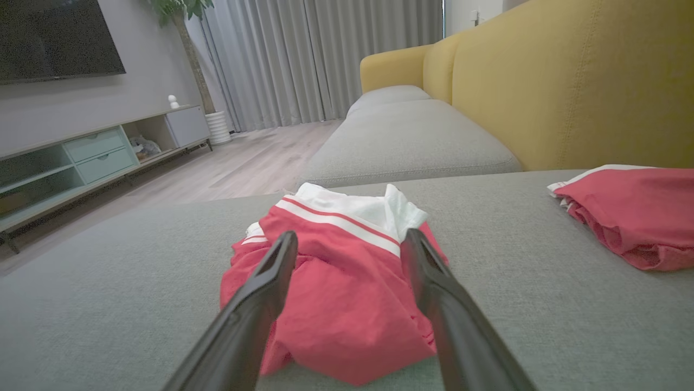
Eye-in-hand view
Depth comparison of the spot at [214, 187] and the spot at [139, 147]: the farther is the spot at [139, 147].
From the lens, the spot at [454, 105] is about 1.40 meters away.
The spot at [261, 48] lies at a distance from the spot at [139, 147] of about 2.01 meters.
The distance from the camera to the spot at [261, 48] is 3.35 meters.
